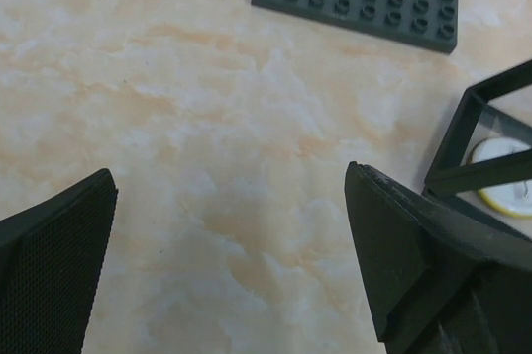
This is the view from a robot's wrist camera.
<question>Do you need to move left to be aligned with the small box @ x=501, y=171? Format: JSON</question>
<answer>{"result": false}</answer>
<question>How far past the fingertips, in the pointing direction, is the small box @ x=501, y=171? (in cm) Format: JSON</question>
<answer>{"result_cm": 1.3}</answer>
